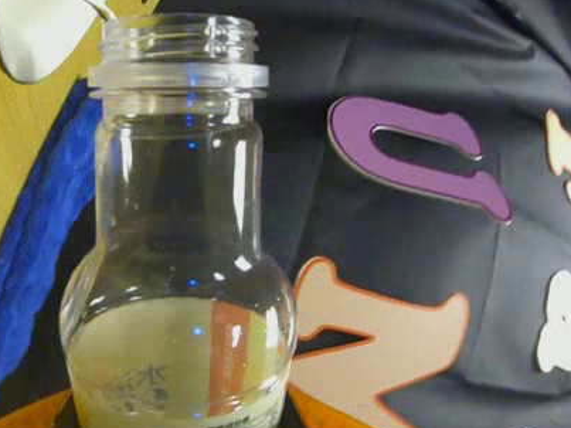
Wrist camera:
### Say the depth of the surface at (405,224).
A: 0.515 metres
B: 0.745 metres
B

### Based on this photo, what's the distance between the surface at (432,125) and the surface at (527,234)?
A: 0.335 metres
B: 0.721 metres
C: 0.491 metres
A

### Please estimate how far the surface at (125,3) lies from the surface at (98,425).
A: 0.814 metres
B: 0.510 metres
C: 1.298 metres
B

